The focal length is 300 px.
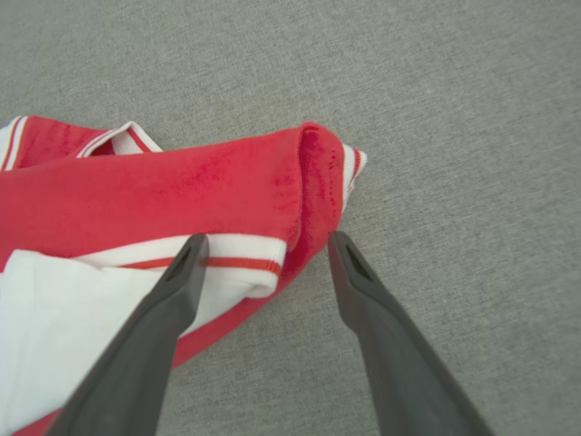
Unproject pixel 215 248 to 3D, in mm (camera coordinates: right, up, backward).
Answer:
(-29, -12, -113)

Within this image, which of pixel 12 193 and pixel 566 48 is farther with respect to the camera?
pixel 566 48

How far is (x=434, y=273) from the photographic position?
0.459 ft

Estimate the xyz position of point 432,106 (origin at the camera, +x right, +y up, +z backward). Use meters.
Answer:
(0.069, 0.054, -0.153)

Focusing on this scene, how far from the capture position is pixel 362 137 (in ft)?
0.49

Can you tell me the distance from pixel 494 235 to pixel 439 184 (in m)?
0.03

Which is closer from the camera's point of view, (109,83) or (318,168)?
(318,168)

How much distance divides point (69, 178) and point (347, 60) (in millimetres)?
149

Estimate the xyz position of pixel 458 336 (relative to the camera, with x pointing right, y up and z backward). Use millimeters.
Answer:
(72, -51, -136)

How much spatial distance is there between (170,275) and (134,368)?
1.14 inches

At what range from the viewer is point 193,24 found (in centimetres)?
17.0

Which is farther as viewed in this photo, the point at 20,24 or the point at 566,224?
the point at 20,24

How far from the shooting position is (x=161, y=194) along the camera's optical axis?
0.12 meters

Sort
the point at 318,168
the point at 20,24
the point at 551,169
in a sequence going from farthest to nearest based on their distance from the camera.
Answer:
the point at 20,24
the point at 551,169
the point at 318,168

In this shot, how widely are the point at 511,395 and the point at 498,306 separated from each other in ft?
0.12

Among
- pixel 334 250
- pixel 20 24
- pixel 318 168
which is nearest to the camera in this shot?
pixel 334 250

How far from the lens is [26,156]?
0.15 metres

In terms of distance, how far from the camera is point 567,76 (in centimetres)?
15.4

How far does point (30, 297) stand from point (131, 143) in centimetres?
8.5

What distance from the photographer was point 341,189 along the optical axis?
12.5cm

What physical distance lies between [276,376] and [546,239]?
0.13m

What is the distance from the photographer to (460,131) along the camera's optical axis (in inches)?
5.91

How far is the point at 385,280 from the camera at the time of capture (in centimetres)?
13.9
